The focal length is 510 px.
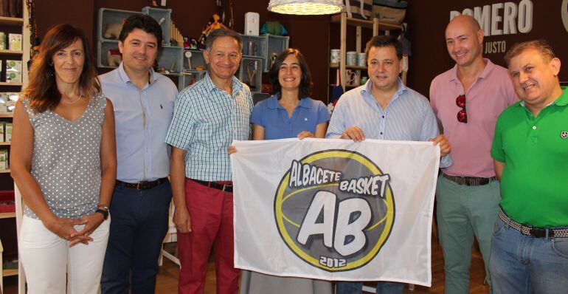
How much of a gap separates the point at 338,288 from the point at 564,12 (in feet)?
14.7

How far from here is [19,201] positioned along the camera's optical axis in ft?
9.83

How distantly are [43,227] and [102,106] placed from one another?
62cm

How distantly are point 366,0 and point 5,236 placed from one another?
5212 mm

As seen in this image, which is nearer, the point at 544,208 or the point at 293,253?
the point at 544,208

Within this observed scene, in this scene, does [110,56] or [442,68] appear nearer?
[110,56]

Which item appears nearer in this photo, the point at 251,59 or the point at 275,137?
the point at 275,137

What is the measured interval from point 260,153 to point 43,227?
112 centimetres

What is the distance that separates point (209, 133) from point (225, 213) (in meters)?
0.45

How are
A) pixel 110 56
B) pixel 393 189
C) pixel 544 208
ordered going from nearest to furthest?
pixel 544 208 < pixel 393 189 < pixel 110 56

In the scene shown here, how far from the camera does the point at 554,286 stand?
87.9 inches

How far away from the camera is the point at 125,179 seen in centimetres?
270

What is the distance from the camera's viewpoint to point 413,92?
289 cm

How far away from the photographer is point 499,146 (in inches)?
100

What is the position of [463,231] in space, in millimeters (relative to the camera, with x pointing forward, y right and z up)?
(2959, 1038, -488)

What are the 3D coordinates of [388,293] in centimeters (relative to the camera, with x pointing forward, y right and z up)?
(288, 59, -82)

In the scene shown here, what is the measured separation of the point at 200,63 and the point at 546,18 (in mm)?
4020

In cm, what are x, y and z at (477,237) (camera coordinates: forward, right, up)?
(289, 109, -51)

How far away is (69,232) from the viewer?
2250mm

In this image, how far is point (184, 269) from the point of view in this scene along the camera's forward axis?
2.85 metres

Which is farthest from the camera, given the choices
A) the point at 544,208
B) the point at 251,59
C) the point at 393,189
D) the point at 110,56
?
the point at 251,59

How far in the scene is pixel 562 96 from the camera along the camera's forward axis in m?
2.26

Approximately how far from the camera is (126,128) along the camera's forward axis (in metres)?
2.71
